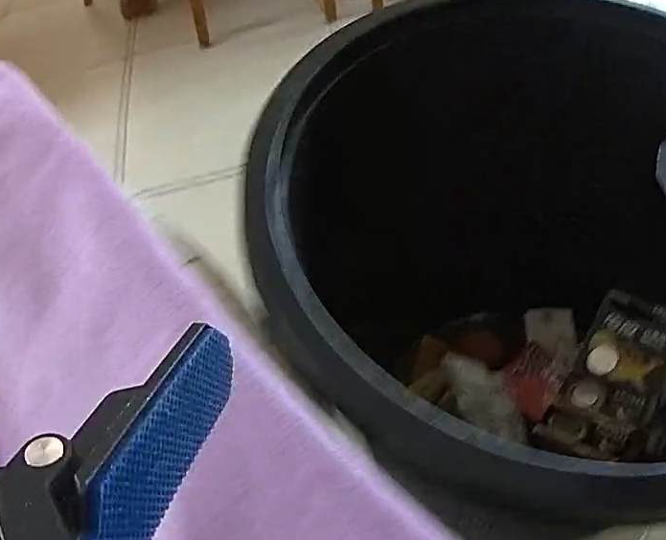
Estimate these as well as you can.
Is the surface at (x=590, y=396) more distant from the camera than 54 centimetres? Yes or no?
no
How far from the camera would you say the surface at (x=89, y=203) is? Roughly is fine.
22 centimetres
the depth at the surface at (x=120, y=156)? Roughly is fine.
140 centimetres
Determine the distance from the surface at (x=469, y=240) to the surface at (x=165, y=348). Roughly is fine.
27 centimetres
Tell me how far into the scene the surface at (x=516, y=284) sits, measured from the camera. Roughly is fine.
44 centimetres
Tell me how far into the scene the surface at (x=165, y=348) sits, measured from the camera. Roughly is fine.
18 centimetres
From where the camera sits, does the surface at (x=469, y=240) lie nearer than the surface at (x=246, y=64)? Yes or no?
yes
